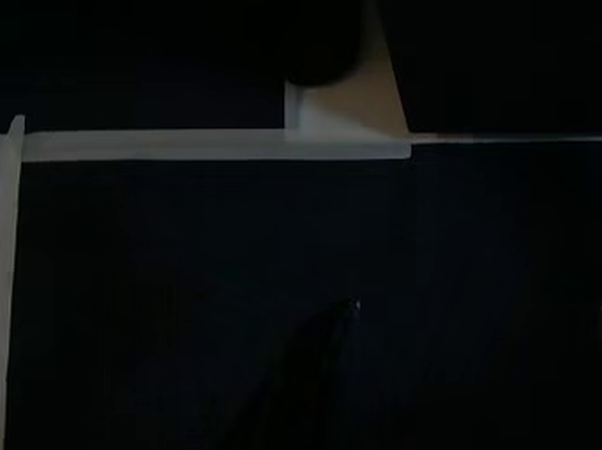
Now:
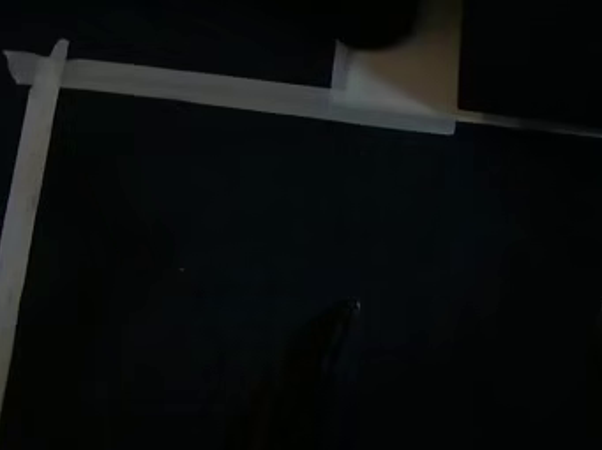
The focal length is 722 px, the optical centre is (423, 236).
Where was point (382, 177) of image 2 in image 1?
[346, 208]
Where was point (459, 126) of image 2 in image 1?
[415, 148]
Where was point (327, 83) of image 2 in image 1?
[281, 124]
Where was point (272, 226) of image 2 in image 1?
[245, 270]
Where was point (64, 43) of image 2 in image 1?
[20, 118]
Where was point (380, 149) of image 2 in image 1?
[340, 180]
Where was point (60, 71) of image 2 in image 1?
[20, 146]
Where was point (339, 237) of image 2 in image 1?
[311, 272]
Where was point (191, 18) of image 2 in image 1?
[141, 78]
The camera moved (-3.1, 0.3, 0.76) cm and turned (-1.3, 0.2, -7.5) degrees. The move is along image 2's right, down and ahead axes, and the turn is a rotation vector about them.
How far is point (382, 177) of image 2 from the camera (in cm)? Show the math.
In image 1: (346, 208)
Lens distortion: small
Corrected for the turn = (346, 208) rotated by (1.3, -0.2, 7.5) degrees = (349, 182)
Parallax in x = 349 - 382 = -33 px
Pixels from centre = 349 - 423 = -74 px
Depth = (focal length * move right - pixels from centre * move ahead) / parallax = (722 * (-3.1) - (-74) * 0.76) / (-33) = (-2238.2 - (-56.24)) / (-33) = -2181.96 / (-33) = 66.1 cm
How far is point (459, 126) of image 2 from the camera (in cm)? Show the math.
In image 1: (415, 148)
Lens distortion: small
Corrected for the turn = (415, 148) rotated by (1.3, -0.2, 7.5) degrees = (425, 131)
Parallax in x = 425 - 459 = -34 px
Pixels from centre = 425 - 423 = 2 px
Depth = (focal length * move right - pixels from centre * move ahead) / parallax = (722 * (-3.1) - 2 * 0.76) / (-34) = (-2238.2 - 1.52) / (-34) = -2239.72 / (-34) = 65.9 cm
